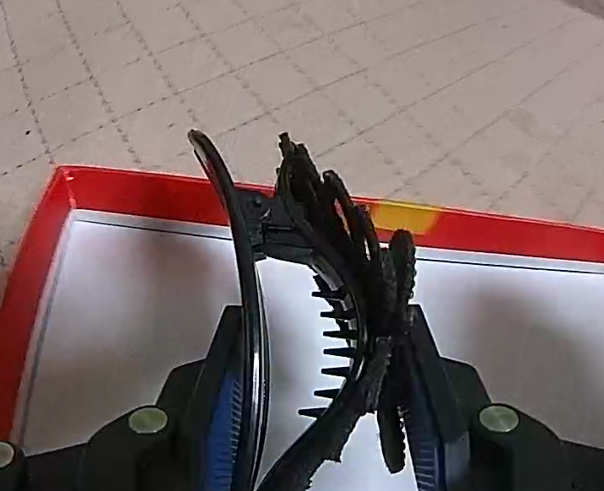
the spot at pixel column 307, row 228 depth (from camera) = 11 centimeters
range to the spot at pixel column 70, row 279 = 17 centimeters
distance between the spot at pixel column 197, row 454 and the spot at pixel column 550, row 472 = 5 centimeters
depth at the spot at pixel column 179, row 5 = 28 centimeters
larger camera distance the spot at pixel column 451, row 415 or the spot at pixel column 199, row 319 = The spot at pixel column 199, row 319
